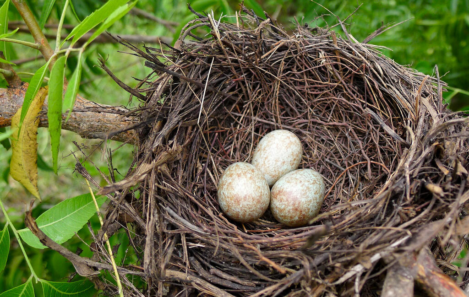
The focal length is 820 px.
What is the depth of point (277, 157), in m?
0.291
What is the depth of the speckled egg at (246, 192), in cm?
27.7
